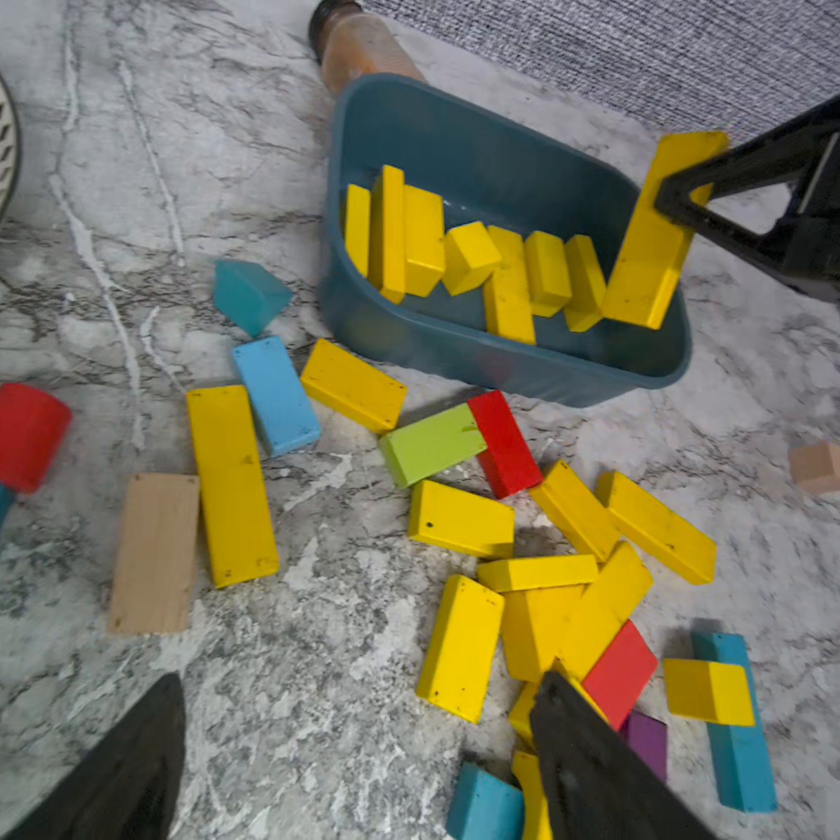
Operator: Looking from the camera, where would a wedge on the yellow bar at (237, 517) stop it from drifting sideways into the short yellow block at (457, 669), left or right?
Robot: Right.
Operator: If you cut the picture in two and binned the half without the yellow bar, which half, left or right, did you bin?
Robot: Right.
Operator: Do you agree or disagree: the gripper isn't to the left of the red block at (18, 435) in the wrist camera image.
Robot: Agree.
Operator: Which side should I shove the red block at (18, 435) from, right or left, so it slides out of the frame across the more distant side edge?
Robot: Left.
